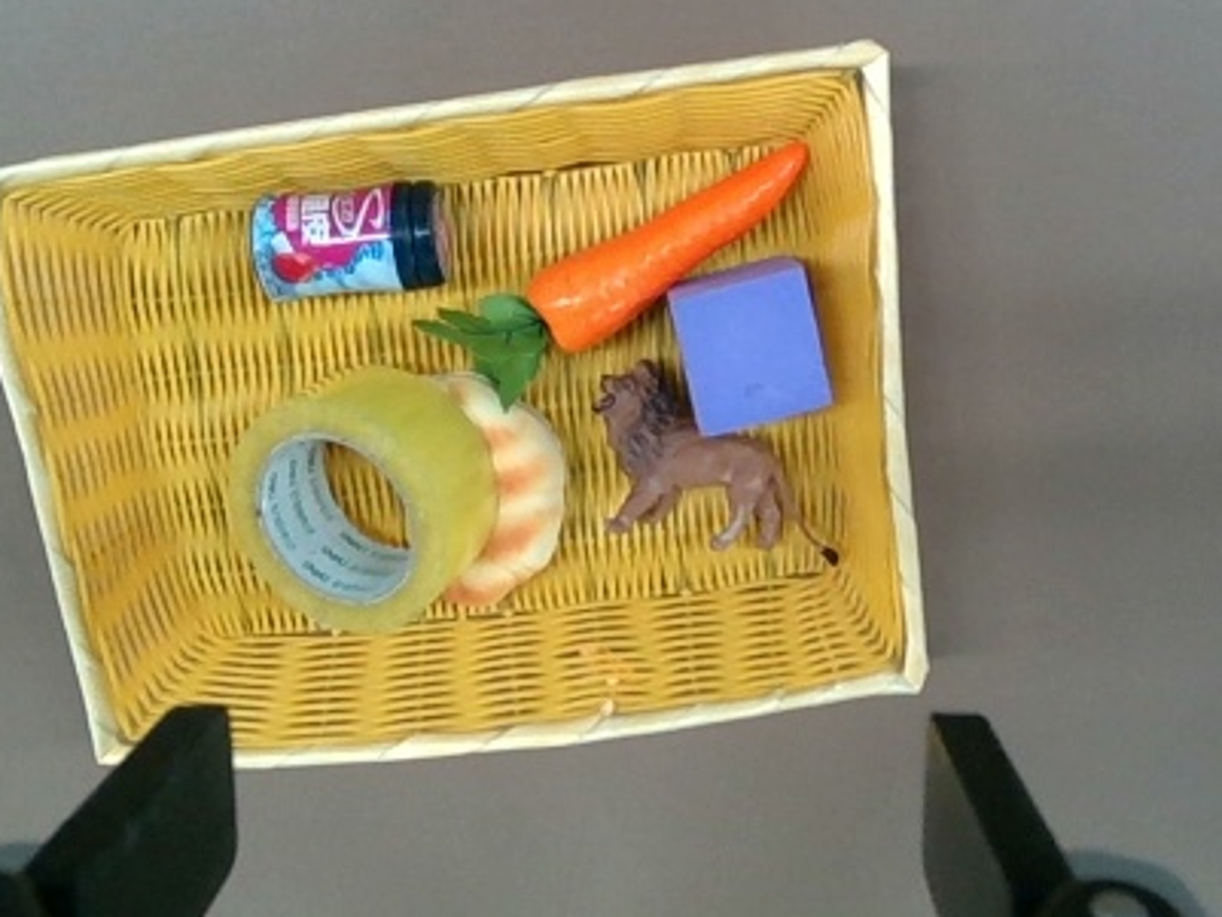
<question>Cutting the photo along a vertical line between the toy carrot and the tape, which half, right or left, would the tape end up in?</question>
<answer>left</answer>
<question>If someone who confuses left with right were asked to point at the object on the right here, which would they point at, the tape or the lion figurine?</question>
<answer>the tape</answer>
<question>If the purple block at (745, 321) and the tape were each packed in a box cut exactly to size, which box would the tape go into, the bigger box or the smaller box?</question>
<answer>the bigger box</answer>
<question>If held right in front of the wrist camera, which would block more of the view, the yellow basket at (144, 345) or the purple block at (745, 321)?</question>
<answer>the yellow basket</answer>
